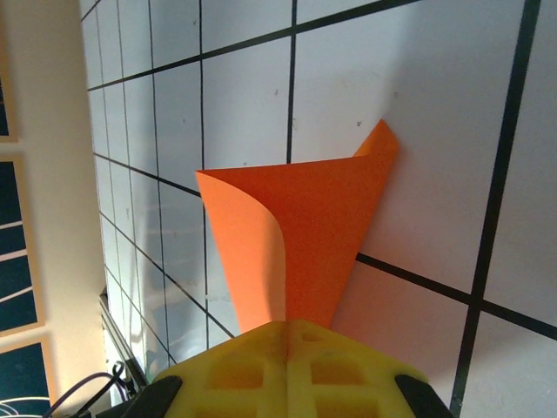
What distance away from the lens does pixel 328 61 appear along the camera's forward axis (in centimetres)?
15.1

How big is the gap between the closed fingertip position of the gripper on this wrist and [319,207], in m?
0.05

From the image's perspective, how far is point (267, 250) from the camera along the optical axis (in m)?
0.12

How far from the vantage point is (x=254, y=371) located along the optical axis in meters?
0.07

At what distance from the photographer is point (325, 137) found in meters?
0.16

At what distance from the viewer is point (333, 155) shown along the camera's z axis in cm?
15.6

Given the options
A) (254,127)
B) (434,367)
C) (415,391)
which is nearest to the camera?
(415,391)

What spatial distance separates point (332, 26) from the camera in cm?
14.7

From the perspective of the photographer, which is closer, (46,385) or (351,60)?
(351,60)

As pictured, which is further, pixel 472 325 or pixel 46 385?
pixel 46 385

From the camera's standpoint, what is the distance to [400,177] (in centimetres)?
13.0

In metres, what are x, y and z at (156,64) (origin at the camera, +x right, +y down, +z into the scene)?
(-0.110, -0.133, 0.308)

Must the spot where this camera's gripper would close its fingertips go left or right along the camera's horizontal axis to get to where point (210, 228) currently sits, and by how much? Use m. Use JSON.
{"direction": "left", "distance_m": 0.054}

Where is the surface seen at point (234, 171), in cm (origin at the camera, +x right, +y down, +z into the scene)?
(-1.6, -1.5, 12.4)

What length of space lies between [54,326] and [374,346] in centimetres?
72.8

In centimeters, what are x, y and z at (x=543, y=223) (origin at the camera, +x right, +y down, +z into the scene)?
(7.5, 0.3, 9.7)

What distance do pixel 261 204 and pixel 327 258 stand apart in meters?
0.04

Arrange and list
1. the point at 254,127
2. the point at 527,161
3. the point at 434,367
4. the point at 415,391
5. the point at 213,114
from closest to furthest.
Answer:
the point at 415,391 → the point at 527,161 → the point at 434,367 → the point at 254,127 → the point at 213,114

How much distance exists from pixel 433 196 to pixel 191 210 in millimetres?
210

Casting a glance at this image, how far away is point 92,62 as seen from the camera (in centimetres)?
49.6

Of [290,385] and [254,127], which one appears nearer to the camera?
[290,385]

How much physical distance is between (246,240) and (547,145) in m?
0.10

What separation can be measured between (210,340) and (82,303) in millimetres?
527

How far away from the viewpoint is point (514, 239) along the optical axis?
0.10 meters

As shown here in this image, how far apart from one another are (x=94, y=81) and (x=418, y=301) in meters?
0.54

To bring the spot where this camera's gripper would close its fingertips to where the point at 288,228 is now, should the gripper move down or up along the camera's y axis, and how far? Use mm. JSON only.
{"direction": "up", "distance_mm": 29}

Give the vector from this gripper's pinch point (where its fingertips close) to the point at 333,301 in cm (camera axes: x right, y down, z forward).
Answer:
(2.1, 0.3, 5.2)
